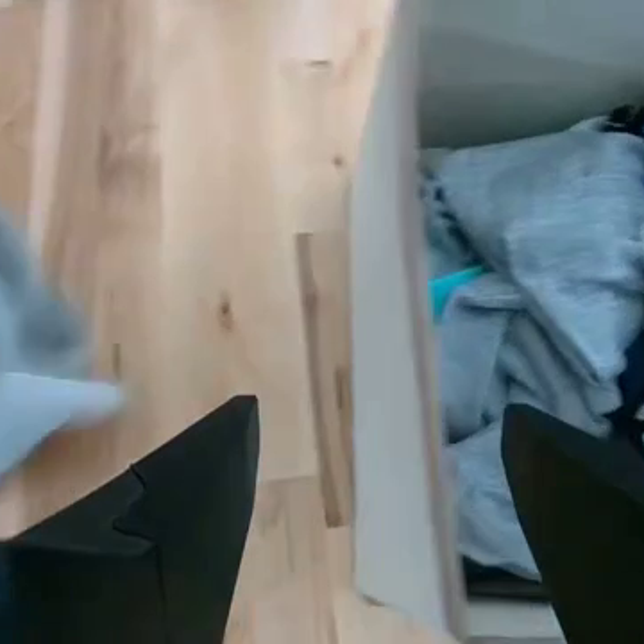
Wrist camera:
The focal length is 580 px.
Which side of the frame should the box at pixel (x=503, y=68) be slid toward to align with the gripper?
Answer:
left
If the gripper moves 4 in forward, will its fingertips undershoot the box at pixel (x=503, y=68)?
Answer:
yes
